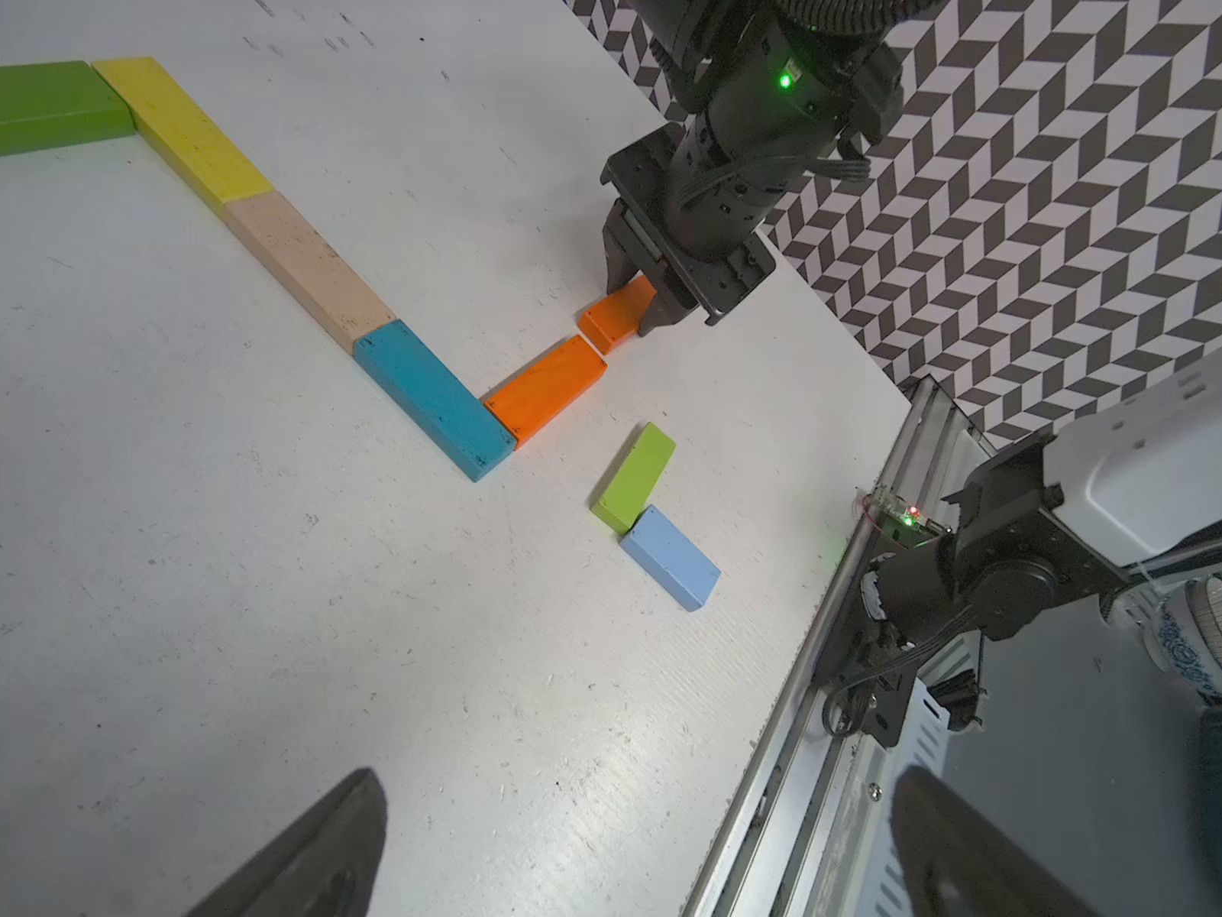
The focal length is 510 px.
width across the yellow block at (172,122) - 32 millimetres.
